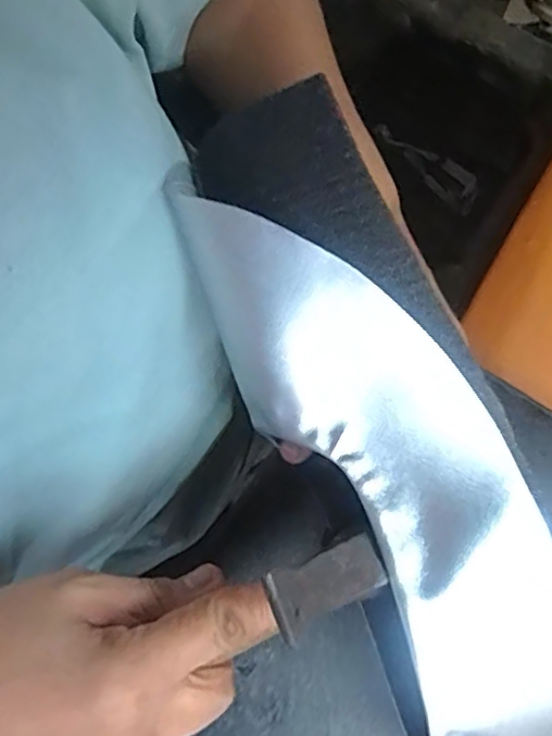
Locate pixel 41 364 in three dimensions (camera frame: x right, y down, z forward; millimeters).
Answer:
(-91, -1, 267)

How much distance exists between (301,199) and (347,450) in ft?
0.332

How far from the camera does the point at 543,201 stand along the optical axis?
38.5 cm

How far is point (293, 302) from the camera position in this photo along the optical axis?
259mm

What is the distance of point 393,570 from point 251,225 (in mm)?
144

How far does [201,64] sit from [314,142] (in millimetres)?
150

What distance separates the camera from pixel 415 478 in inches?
10.44

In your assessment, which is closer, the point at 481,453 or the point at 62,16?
the point at 62,16

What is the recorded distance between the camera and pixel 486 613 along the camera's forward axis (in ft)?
0.832

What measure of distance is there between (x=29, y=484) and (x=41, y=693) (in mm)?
94

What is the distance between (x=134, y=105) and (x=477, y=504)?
0.199m

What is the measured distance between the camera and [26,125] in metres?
0.230

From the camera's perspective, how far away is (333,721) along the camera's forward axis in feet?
1.017

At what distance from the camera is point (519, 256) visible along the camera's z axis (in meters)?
0.380

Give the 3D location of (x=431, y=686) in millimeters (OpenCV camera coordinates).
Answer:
(60, 121, 251)

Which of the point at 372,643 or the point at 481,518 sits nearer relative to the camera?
the point at 481,518

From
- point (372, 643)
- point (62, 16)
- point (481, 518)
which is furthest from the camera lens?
point (372, 643)

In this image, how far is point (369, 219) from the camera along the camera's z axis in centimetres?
24.0

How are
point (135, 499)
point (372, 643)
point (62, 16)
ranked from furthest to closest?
point (135, 499) → point (372, 643) → point (62, 16)

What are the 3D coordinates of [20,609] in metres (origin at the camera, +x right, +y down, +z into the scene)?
(-0.089, 0.084, 0.237)

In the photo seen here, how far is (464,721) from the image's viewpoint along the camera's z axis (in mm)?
251

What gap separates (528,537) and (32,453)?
0.672ft

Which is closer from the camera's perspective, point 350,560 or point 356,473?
point 350,560
